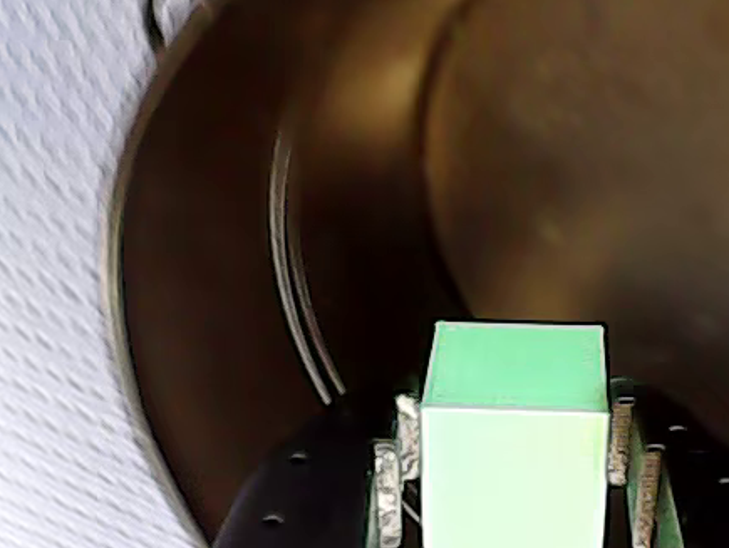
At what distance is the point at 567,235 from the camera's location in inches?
7.70

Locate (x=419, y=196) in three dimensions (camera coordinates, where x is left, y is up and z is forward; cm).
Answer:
(-1.2, 1.7, 20.0)

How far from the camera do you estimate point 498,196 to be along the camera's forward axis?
198 millimetres

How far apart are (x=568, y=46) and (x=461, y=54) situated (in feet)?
0.07

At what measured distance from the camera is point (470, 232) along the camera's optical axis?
0.20 meters

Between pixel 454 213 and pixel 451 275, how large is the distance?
0.051ft

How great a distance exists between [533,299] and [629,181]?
0.118 ft

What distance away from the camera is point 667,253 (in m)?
0.19

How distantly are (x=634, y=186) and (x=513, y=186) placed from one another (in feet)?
0.09

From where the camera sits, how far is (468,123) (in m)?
0.19

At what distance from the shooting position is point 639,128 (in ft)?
0.59

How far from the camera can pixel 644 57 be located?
0.566 feet

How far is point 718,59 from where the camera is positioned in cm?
16.7

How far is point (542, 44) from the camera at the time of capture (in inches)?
7.02

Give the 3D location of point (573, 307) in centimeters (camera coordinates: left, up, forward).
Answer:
(-4.6, -0.8, 20.2)

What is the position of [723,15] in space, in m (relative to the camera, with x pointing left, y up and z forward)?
(-0.069, 0.050, 0.163)

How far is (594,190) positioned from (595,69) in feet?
0.09
